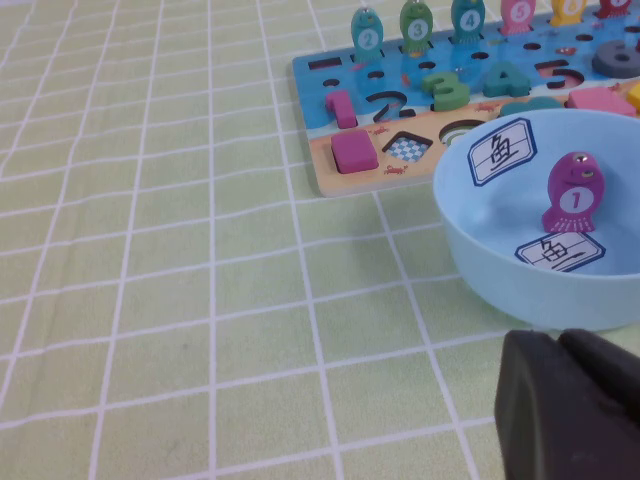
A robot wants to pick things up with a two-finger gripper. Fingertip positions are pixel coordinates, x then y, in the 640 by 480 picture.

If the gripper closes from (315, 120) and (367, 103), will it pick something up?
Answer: Yes

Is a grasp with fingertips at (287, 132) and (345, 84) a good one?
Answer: No

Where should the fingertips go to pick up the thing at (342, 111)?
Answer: [[318, 123], [369, 108]]

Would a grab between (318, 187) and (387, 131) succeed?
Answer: Yes

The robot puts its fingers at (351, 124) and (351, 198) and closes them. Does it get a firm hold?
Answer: No

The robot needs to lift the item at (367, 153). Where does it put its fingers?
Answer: [[317, 165], [391, 151]]

